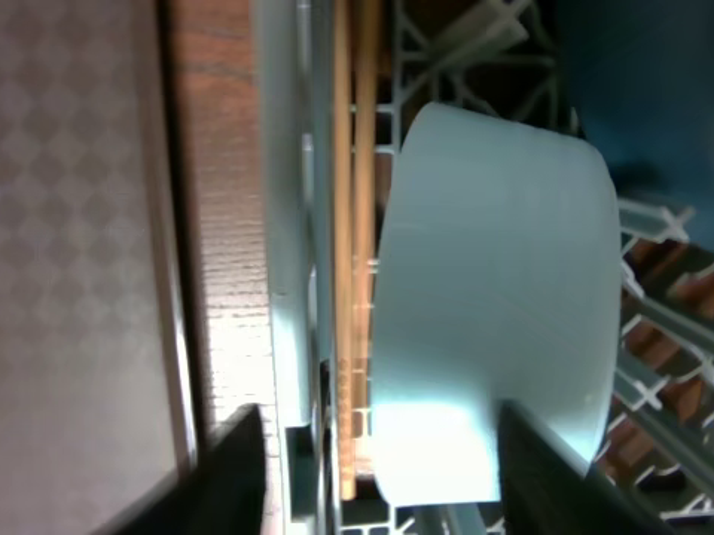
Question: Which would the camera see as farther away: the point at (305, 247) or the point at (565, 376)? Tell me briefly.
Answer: The point at (305, 247), by depth.

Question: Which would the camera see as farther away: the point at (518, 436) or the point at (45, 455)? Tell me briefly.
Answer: The point at (45, 455), by depth.

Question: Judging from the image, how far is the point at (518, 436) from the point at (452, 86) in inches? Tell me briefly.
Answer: About 5.9 in.

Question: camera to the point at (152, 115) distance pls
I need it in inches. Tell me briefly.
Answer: Maybe 7.8 in.

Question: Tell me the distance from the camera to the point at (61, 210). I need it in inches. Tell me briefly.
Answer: 8.2 in.

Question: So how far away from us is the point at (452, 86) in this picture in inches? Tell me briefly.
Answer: 7.5 in.

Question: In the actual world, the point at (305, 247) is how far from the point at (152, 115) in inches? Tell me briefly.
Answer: 4.6 in or so.

